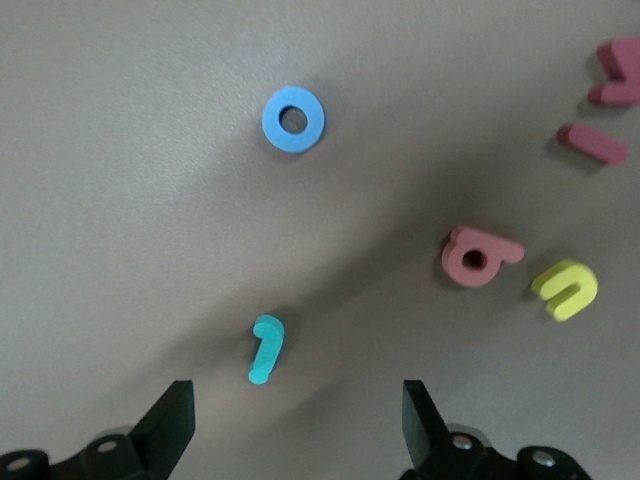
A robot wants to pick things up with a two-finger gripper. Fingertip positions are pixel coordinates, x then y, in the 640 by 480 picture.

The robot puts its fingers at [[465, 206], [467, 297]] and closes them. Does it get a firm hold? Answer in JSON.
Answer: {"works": true}

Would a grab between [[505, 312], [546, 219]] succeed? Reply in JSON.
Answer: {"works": false, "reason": "slips"}

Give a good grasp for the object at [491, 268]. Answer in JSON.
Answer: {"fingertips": [[457, 304], [499, 209]]}

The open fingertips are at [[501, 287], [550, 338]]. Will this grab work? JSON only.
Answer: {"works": false, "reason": "misses"}

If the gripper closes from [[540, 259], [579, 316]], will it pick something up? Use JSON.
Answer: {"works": true}

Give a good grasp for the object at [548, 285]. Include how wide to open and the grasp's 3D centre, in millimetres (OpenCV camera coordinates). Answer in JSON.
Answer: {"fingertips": [[522, 315], [604, 256]], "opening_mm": 46, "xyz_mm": [114, 20, 183]}

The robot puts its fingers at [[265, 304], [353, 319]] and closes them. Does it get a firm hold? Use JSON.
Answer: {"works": false, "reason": "slips"}

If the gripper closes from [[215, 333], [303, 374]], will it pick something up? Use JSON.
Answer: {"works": true}

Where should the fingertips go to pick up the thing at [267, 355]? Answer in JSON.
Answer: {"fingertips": [[230, 343], [304, 350]]}

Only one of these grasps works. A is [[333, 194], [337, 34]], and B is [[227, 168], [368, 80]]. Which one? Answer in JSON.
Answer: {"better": "B", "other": "slips"}

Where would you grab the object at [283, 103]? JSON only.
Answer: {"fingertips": [[250, 158], [336, 80]]}

